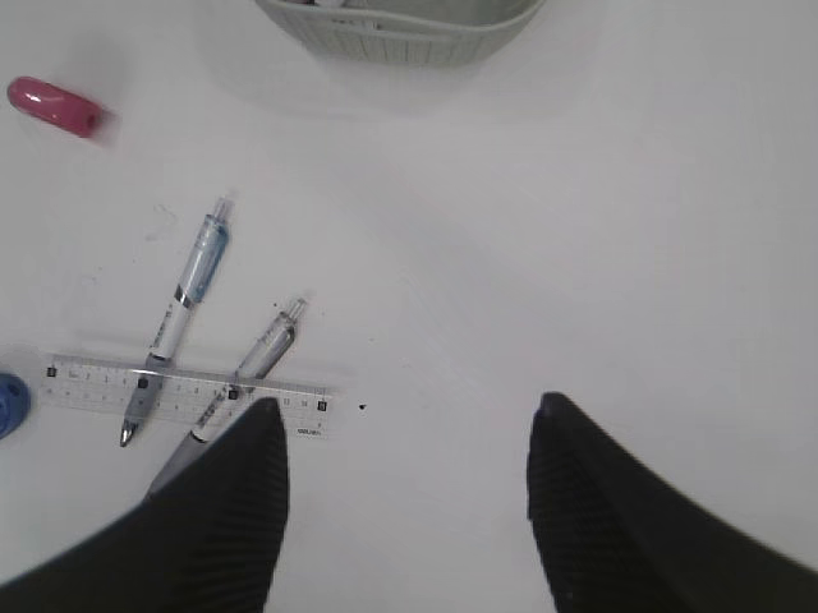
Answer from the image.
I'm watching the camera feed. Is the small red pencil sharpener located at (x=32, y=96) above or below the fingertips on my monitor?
The small red pencil sharpener located at (x=32, y=96) appears above the fingertips in the picture.
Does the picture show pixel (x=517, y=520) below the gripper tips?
Yes.
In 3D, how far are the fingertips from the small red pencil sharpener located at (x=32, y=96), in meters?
0.30 meters from the fingertips.
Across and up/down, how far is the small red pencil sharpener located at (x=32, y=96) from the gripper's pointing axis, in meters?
You'd move 0.19 meters to the left and 0.03 meters up.
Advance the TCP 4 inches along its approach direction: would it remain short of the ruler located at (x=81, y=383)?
Yes.
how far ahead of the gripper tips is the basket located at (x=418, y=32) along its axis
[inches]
About 8 inches.
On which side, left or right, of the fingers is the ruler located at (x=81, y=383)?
Left, no doubt.
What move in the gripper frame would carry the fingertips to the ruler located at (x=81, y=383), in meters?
Measured from the fingertips in gripper coordinates, the ruler located at (x=81, y=383) lies 0.18 meters to the left, 0.12 meters down and 0.20 meters forward.
